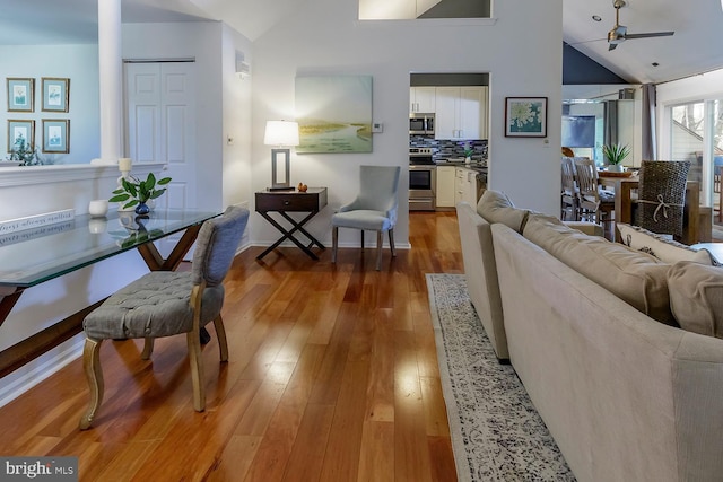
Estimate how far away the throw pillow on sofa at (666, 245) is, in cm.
172.4
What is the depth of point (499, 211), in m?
2.738
